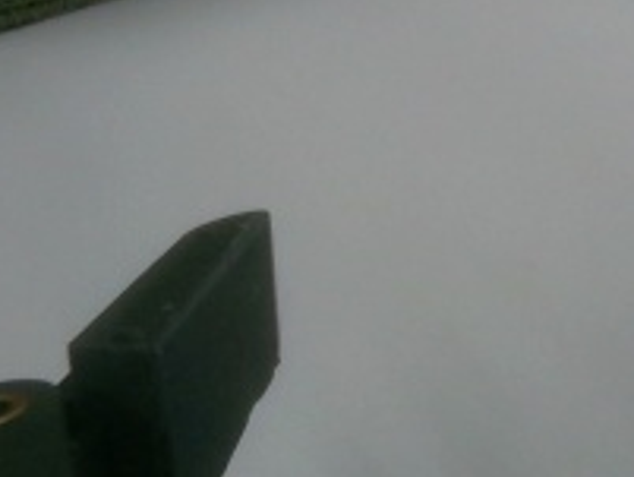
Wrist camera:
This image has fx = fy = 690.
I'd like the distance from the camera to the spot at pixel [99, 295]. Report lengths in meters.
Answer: 0.248 meters.
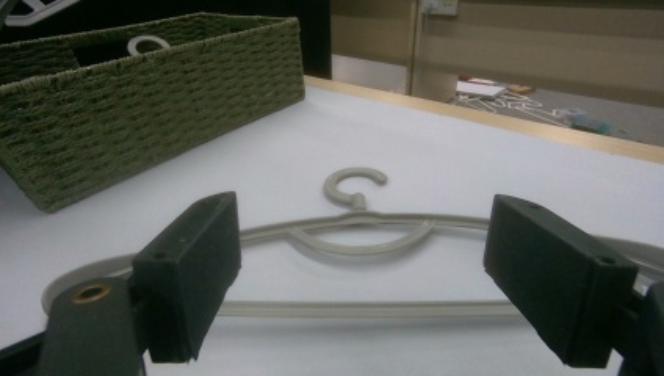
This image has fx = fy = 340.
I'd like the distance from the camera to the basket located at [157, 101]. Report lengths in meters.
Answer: 0.377 meters.
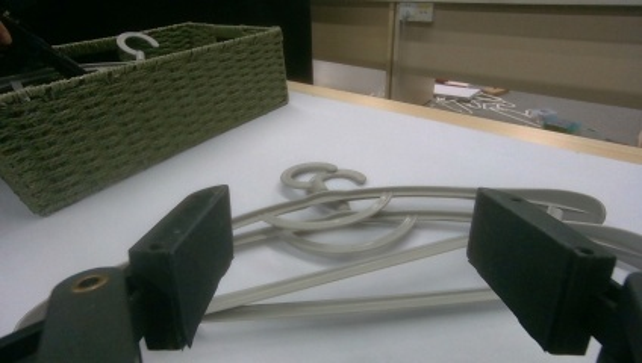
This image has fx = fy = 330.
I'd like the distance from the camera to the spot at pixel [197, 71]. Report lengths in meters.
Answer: 0.417 meters.
